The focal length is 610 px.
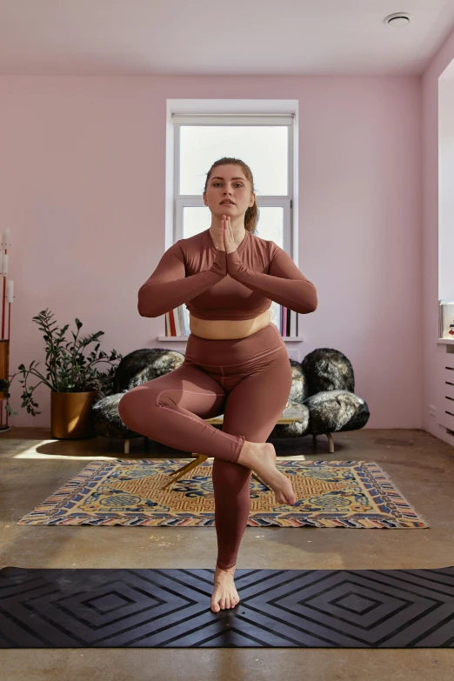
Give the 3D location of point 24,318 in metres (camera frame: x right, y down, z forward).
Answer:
(-1.91, -0.21, 5.73)

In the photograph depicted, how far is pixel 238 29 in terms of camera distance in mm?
4844

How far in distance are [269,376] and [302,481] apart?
1775mm

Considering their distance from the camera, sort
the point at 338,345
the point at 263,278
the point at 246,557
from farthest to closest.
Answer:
1. the point at 338,345
2. the point at 246,557
3. the point at 263,278

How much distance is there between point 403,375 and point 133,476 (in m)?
2.98

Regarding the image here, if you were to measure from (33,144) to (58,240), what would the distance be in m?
0.93

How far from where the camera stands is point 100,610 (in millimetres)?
1879

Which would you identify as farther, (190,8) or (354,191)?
(354,191)

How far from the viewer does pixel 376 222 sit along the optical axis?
5684 millimetres

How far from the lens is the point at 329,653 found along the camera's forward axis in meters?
1.63

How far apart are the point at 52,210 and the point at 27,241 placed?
1.25 ft

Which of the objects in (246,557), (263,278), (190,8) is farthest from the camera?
(190,8)

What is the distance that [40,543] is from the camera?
254 cm

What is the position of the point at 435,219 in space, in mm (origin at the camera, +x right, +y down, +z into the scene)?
(1802, -1046, 5254)

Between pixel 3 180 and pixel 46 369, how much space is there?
1831 millimetres

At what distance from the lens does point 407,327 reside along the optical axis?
5668mm

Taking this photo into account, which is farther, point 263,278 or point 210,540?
point 210,540

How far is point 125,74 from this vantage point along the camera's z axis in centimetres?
569

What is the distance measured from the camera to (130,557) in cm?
238

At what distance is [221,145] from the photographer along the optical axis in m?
6.10

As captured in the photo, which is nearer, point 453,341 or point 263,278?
point 263,278

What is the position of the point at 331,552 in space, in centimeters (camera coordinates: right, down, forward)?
(42, 85, 243)

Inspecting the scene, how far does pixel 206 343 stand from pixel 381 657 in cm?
107
